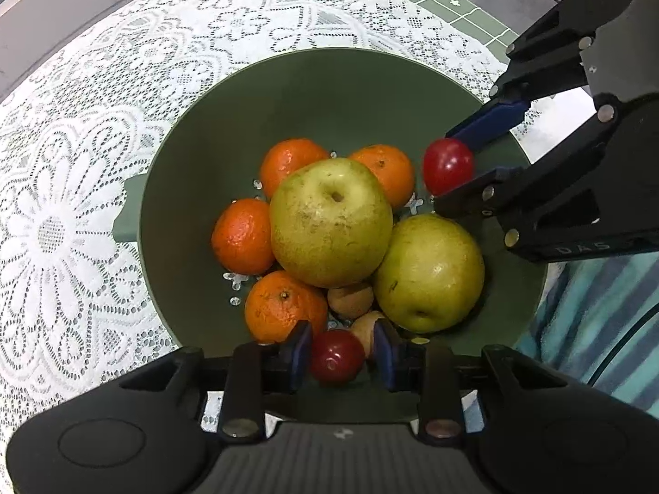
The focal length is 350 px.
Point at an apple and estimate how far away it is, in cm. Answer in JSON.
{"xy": [329, 213], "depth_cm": 14.6}
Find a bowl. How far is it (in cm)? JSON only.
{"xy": [342, 98], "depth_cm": 20.8}
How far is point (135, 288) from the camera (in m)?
0.204
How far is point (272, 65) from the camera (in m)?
0.176
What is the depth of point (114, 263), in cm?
20.8
